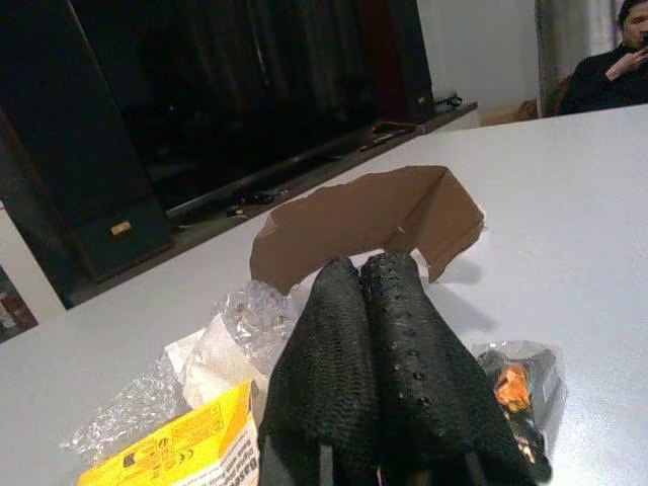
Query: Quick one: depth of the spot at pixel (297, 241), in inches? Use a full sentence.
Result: The distance from the camera to the spot at pixel (297, 241) is 11.3 in.
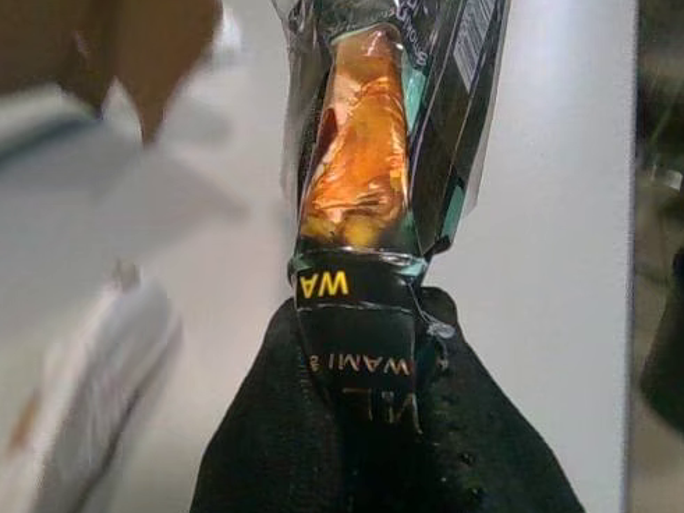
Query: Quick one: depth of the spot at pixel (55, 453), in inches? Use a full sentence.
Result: The distance from the camera to the spot at pixel (55, 453) is 5.0 in.
